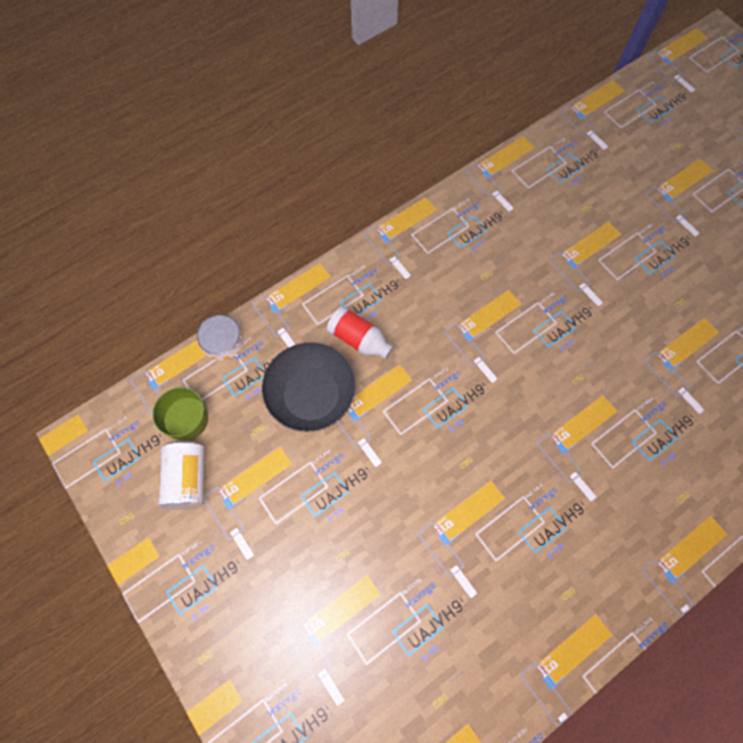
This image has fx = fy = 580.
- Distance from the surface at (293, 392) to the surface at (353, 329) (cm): 16.6
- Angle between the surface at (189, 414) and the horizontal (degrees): 0
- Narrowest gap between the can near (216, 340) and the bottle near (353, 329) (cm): 16.6
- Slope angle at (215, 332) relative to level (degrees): 0
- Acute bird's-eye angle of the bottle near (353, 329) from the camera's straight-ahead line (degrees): 54
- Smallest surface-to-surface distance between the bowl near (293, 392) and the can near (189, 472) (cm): 13.0
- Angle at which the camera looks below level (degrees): 71
